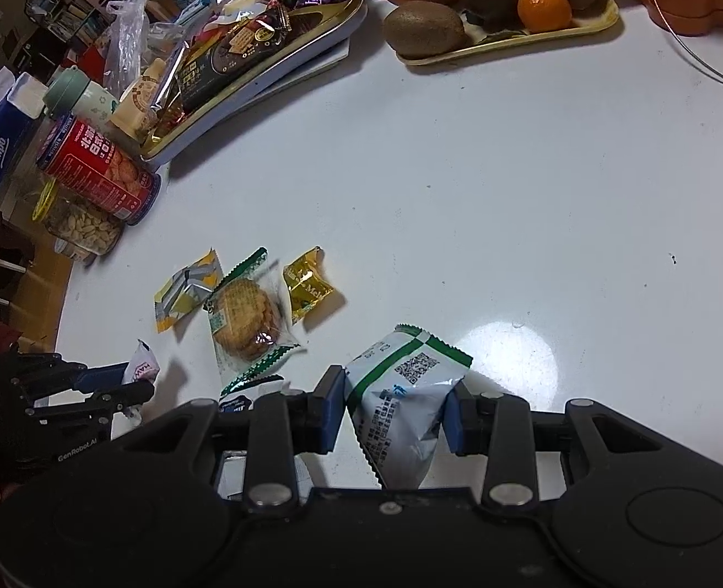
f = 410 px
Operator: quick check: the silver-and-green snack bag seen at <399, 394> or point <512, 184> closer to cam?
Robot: The silver-and-green snack bag seen at <399, 394>
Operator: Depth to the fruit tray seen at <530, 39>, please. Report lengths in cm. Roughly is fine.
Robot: 24 cm
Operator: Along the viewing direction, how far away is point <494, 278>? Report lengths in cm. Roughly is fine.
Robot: 21 cm
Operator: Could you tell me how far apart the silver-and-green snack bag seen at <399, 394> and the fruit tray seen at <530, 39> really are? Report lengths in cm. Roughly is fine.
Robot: 28 cm
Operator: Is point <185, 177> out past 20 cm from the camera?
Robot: Yes
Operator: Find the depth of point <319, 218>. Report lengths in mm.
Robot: 295 mm
